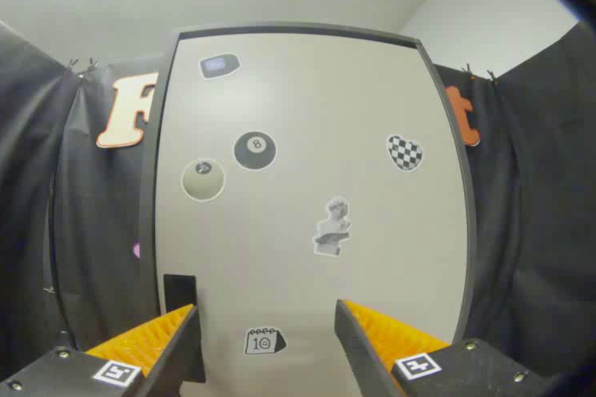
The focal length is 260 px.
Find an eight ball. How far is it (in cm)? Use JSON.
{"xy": [255, 150], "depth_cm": 25.0}
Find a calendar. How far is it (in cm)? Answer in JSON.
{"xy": [265, 341], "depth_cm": 22.5}
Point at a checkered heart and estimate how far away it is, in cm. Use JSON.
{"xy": [404, 153], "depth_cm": 25.2}
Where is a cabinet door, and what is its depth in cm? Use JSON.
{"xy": [310, 224], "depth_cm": 24.1}
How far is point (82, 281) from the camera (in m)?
0.57
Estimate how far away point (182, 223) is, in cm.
24.0
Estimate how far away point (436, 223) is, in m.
0.24
